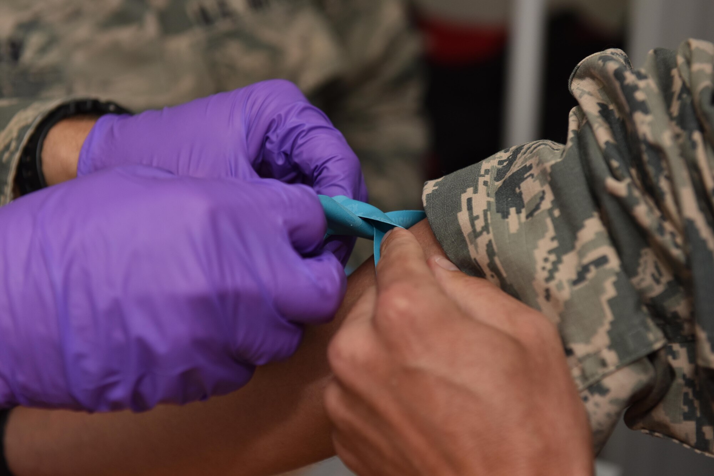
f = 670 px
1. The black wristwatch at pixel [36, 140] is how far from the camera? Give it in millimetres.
Maybe 401 mm.
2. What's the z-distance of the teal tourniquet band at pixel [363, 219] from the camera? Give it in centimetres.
Estimated at 33.3 cm.
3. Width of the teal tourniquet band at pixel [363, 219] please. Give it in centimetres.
I'd estimate 3.0 cm.
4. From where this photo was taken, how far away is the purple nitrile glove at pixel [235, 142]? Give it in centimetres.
Somewhere near 36.1 cm.
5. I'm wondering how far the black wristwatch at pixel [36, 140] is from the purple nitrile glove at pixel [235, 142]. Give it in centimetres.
13.2 cm or so.
